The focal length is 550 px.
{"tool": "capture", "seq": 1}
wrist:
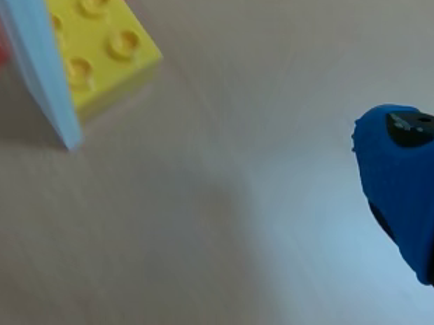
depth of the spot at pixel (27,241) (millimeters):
163
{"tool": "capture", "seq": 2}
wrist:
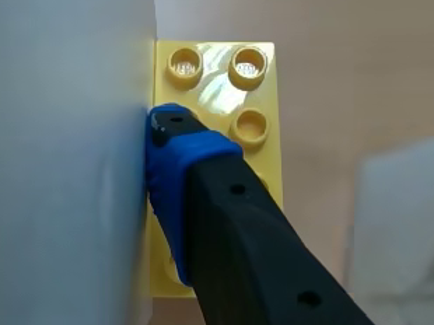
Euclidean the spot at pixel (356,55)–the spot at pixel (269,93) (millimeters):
83
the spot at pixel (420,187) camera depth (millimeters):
212
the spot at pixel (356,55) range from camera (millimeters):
219
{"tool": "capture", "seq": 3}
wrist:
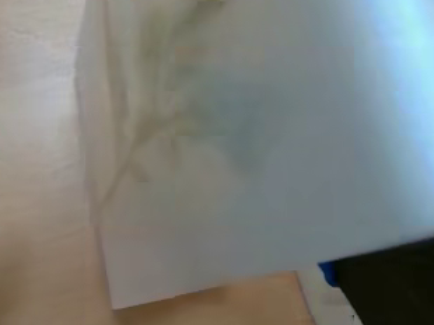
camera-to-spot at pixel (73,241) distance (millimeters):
168
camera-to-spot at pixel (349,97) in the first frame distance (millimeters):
182
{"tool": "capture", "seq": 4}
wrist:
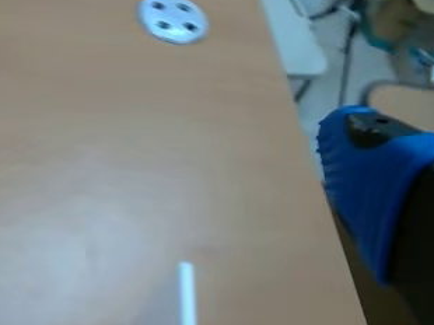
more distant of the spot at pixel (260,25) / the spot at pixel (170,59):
spot at pixel (260,25)
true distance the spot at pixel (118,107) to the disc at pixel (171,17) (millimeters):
148
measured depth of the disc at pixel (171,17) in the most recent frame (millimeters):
580
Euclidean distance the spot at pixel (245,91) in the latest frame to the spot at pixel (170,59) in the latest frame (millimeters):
83
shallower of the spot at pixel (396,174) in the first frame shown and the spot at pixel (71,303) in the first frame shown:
spot at pixel (396,174) in the first frame shown
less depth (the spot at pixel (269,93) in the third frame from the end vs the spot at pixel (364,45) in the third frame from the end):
spot at pixel (269,93) in the third frame from the end
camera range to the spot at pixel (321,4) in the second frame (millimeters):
221
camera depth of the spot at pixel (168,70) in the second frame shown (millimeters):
148
